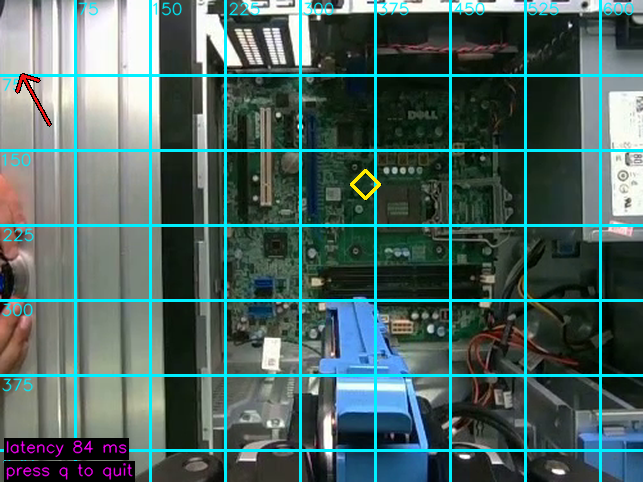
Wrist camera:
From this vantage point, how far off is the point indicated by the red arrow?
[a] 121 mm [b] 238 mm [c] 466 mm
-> [c] 466 mm
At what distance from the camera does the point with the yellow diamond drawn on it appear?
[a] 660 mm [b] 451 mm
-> [b] 451 mm
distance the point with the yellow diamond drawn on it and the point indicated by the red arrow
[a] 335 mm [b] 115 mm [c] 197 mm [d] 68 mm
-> [a] 335 mm
